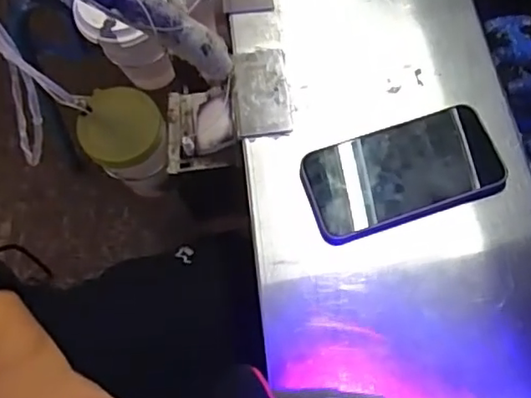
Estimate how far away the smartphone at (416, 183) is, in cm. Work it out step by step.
Opposite edges: (309, 202), (492, 142)
Real span across the line of sight ≈ 16.1 cm
Apparent span = √((492 − 309)² + (202 − 142)²) = 193 px
Focal length ≈ 580 px
Depth = focal length × real span ÷ apparent span = 580 × 16.1 ÷ 193 = 48.4 cm
